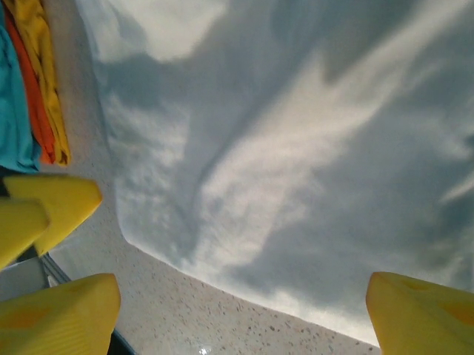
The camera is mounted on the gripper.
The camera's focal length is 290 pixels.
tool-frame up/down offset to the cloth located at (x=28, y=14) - 9.5 centimeters up
